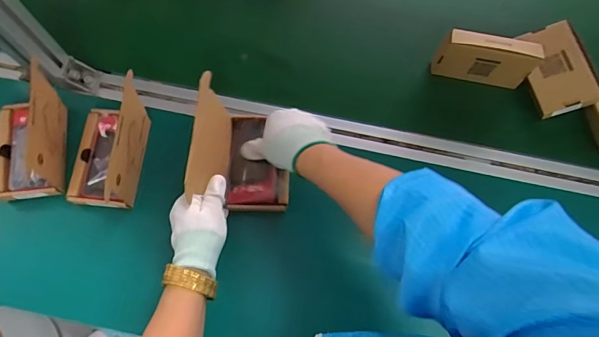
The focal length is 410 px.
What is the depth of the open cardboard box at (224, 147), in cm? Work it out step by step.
Opposite edges: (204, 71), (204, 191)
Actual span ≈ 15.4 cm
Span in pixels = 191 − 71 = 120 px
Distance = focal length × actual span / span in pixels = 410 × 15.4 / 120 = 52.6 cm
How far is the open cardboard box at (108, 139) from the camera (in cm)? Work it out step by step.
Opposite edges: (131, 70), (97, 206)
Actual span ≈ 17.7 cm
Span in pixels = √((131 − 97)² + (206 − 70)²) = 140 px
Distance = focal length × actual span / span in pixels = 410 × 17.7 / 140 = 51.8 cm
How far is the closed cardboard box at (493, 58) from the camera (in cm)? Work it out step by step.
Opposite edges: (437, 49), (535, 67)
Actual span ≈ 14.9 cm
Span in pixels = √((535 − 437)² + (67 − 49)²) = 100 px
Distance = focal length × actual span / span in pixels = 410 × 14.9 / 100 = 61.1 cm
